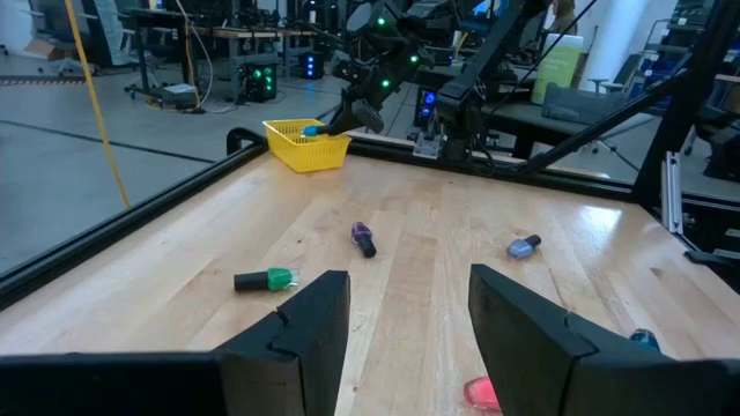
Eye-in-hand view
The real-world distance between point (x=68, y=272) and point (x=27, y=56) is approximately 251.7 inches.
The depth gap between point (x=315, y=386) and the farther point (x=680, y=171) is 22.8 inches.
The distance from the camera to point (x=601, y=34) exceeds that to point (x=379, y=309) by 145.7 inches.
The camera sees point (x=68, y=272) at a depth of 14.1 inches.
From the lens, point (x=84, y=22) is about 178.0 inches away.
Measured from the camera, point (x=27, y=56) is 187.7 inches away.
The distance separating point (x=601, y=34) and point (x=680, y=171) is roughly 171.9 inches.
